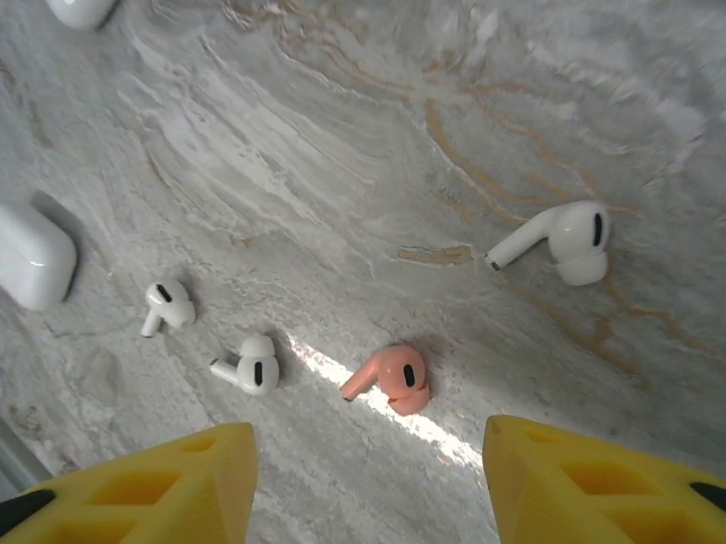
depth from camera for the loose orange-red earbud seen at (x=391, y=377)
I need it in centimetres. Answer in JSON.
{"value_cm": 13.4}

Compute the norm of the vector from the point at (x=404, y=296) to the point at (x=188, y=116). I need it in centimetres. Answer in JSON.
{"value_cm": 12.4}

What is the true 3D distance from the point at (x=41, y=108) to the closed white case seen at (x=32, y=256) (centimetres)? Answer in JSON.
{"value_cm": 8.9}

